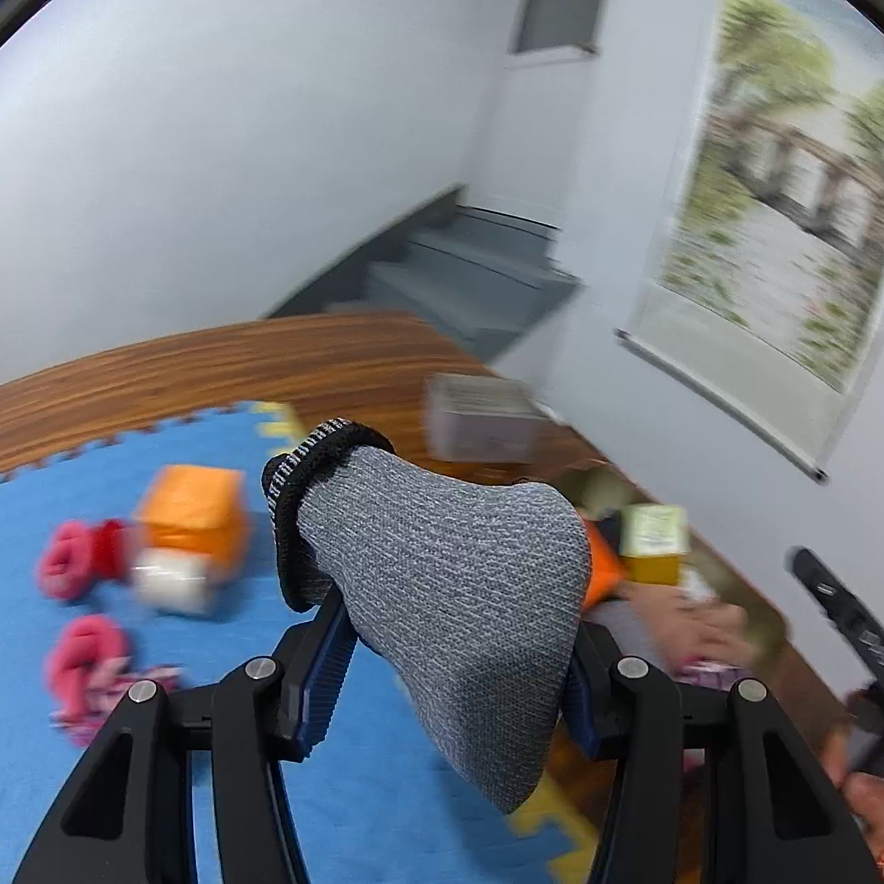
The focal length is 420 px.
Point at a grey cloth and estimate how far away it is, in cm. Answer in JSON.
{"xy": [461, 581], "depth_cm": 8.1}
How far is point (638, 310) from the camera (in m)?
1.18
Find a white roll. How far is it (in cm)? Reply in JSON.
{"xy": [170, 578], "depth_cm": 19.6}
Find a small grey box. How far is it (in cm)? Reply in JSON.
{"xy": [476, 419], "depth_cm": 40.3}
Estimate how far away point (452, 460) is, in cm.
42.8
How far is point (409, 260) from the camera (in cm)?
191.6
